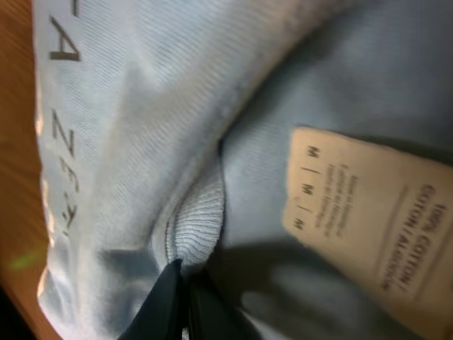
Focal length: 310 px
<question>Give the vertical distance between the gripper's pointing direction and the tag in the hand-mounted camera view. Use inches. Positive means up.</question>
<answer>+1.5</answer>
